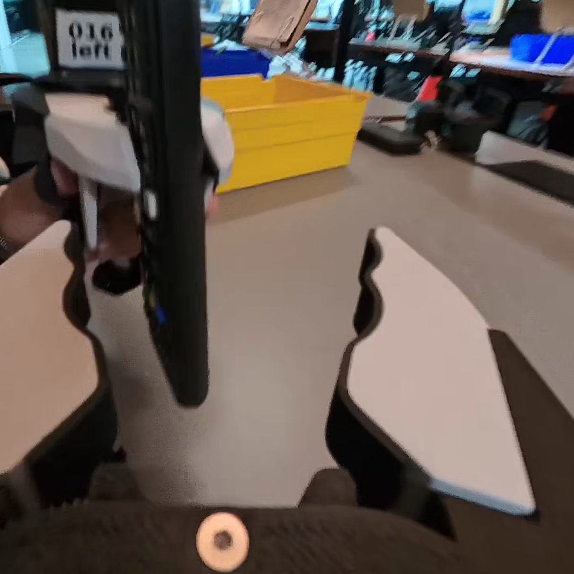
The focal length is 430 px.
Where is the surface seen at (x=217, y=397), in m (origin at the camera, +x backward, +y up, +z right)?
(-0.259, -0.064, -0.044)

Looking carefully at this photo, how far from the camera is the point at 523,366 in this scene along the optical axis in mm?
89

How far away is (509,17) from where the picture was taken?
10.434 feet

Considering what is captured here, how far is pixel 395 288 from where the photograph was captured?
0.104 metres

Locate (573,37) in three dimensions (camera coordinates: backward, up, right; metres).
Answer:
(-1.884, 1.052, 1.164)

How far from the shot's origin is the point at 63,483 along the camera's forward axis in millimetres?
67

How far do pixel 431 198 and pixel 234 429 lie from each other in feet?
1.377

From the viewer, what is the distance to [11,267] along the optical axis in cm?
9.4

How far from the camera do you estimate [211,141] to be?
0.147 meters

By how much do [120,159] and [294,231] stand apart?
12.71 inches

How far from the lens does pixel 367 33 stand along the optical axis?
4100 mm

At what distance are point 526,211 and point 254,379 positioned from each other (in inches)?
16.66

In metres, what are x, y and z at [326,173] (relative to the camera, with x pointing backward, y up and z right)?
(-0.602, 0.163, 0.049)

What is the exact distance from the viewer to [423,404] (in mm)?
78

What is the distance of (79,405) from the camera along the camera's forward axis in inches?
2.68
